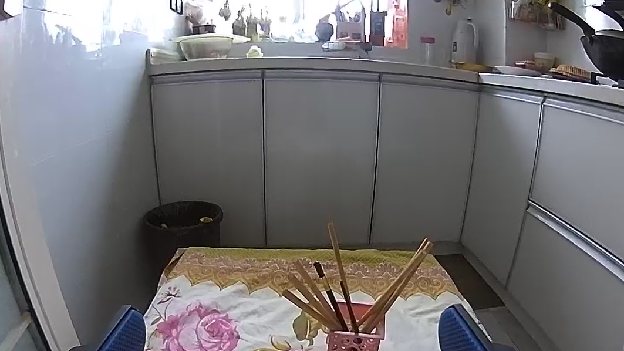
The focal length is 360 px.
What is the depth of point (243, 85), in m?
1.172
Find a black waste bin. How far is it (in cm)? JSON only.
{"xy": [171, 235], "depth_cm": 101.5}
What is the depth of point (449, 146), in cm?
127.3
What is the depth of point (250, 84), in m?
1.173
